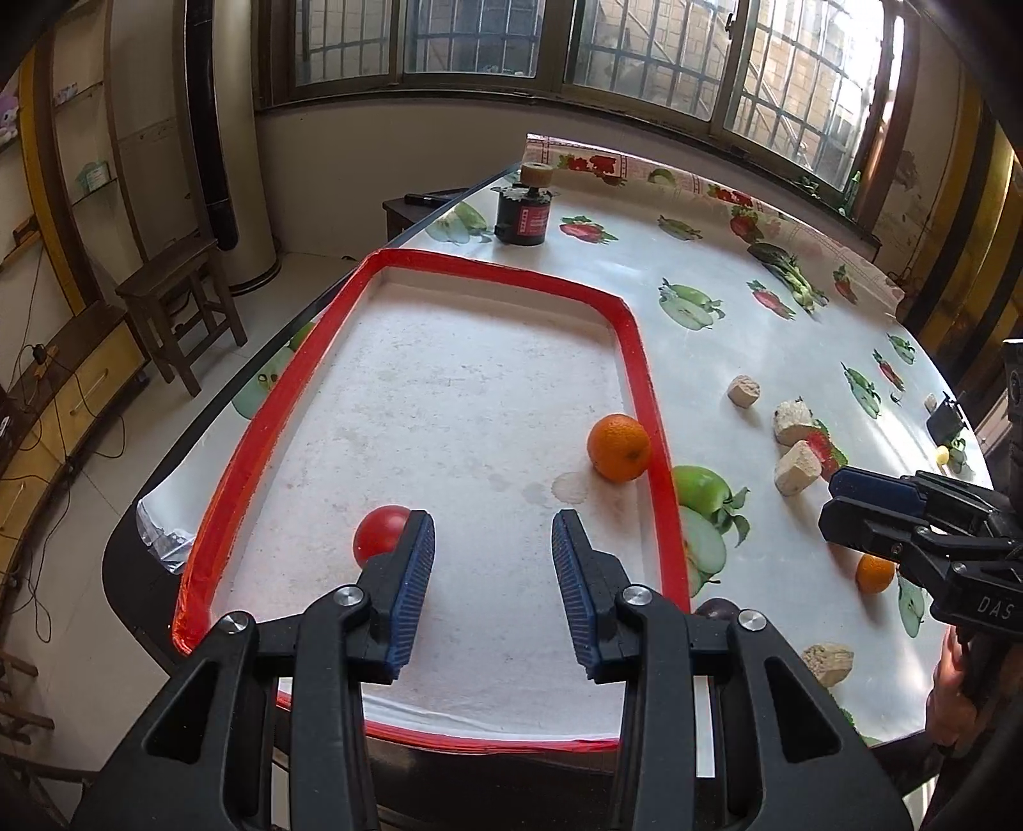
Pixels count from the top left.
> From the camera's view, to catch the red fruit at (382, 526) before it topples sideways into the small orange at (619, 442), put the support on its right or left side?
Right
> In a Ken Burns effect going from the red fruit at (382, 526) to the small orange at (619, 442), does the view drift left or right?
Right
